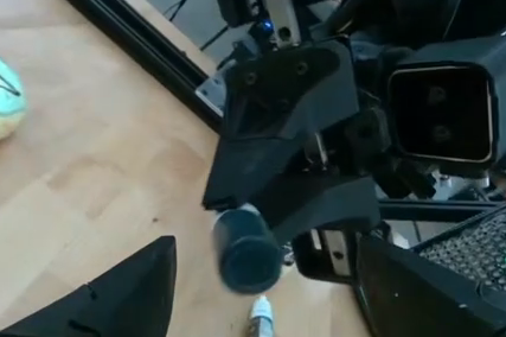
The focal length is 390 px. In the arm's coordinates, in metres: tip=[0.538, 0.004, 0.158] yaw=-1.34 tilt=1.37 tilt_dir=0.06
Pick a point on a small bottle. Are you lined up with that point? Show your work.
Small bottle: pixel (260, 332)
Going straight down, the gripper lands at: (266, 248)
Error right in the picture: about 0.121 m
Error up in the picture: about 0.089 m (measured parallel to the ground, though from here the point appears below the landing spot)
Picture right, in the arm's axes = (cos(yaw), sin(yaw)) = (cos(-1.34), sin(-1.34)) = (0.229, -0.973)
Picture up, in the arm's axes = (-sin(yaw), cos(yaw)) = (0.973, 0.229)
Move = error right * picture right + error up * picture up = 0.121 * (0.229, -0.973) + 0.089 * (0.973, 0.229) = (0.114, -0.097) m
New position = tip + move = (0.538, 0.004) + (0.114, -0.097) = (0.652, -0.093) m
Distance to move = sqrt(0.114^2 + (-0.097)^2) = 0.150 m
Lined up (within 0.02 m)? 0.150 >= 0.02, so no
